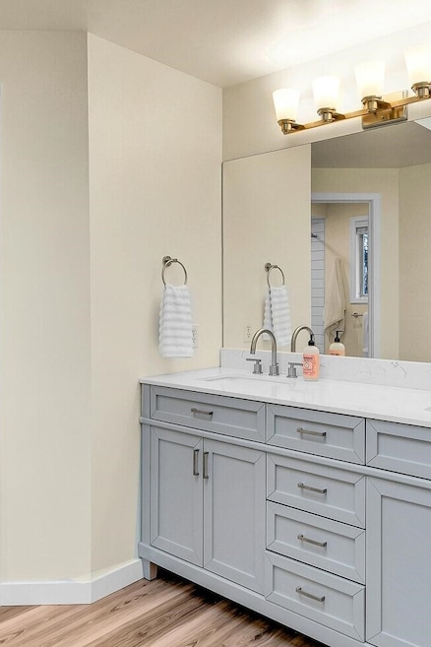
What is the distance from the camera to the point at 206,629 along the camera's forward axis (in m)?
2.36

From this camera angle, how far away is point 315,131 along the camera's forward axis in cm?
276

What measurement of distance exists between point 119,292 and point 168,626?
4.44 feet

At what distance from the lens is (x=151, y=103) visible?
277 cm

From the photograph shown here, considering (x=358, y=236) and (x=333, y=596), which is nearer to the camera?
(x=333, y=596)

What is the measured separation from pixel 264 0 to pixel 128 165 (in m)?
0.89

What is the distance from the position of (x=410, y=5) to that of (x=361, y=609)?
2145 mm

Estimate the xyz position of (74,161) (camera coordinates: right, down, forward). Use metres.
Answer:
(-0.59, -0.68, 2.50)

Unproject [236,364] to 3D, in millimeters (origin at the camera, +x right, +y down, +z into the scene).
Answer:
(108, 210, 3094)

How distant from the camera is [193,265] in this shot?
9.82 feet

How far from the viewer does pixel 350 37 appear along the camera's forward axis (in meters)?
2.50

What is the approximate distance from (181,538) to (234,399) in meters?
0.68

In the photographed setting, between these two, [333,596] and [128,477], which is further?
[128,477]

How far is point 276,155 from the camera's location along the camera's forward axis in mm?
2905

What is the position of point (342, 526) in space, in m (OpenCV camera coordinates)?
(0.43, 0.68, 2.04)

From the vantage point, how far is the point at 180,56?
272cm

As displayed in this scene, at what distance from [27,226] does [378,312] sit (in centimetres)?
154

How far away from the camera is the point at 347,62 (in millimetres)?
2614

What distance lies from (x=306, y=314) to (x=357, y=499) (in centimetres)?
104

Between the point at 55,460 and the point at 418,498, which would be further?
the point at 55,460

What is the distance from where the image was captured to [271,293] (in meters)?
2.96
